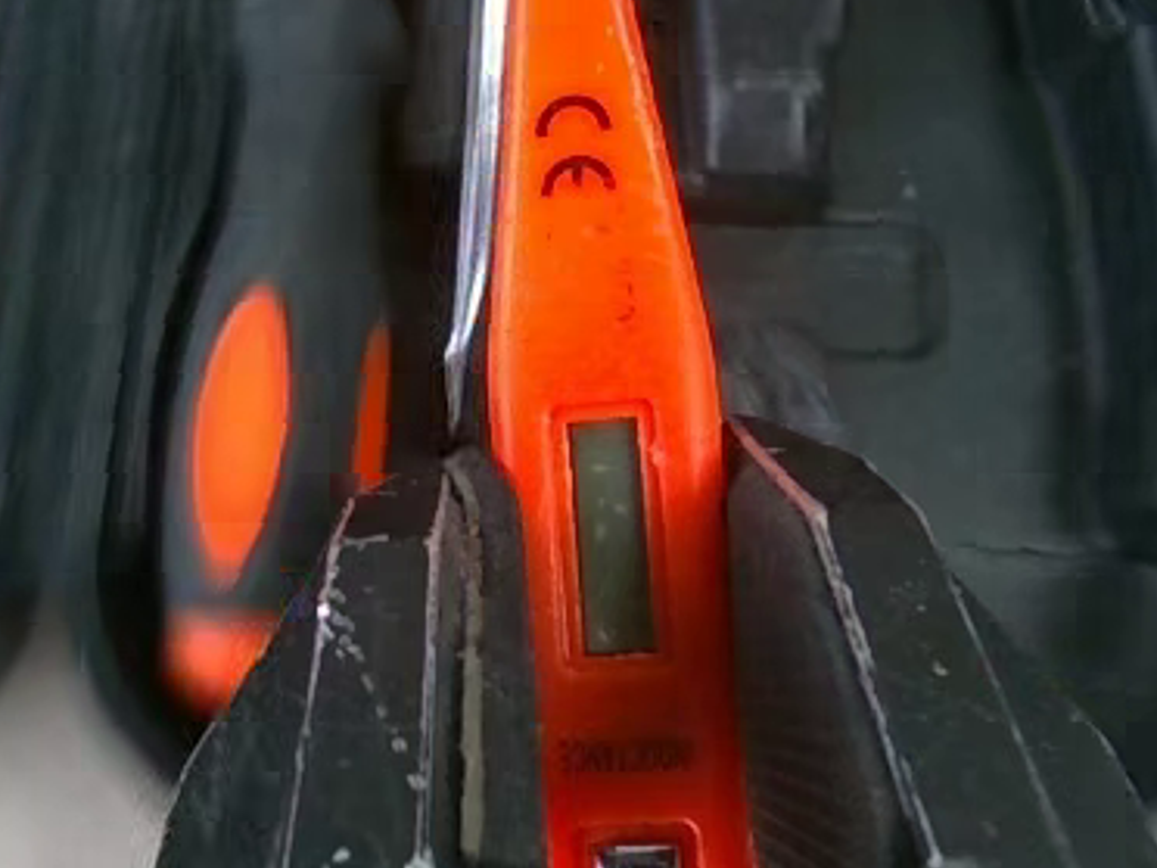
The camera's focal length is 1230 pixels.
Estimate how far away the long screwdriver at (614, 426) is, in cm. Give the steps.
True span: about 1.7 cm
Opposite edges: (494, 436), (720, 418)
Apparent span = sqrt((720 - 494)^2 + (436 - 418)^2) = 227 px
Distance from the camera = focal length * true span / apparent span = 1230 * 1.7 / 227 = 9.2 cm
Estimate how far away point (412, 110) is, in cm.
14.6
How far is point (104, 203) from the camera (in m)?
0.14
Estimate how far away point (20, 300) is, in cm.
13.6
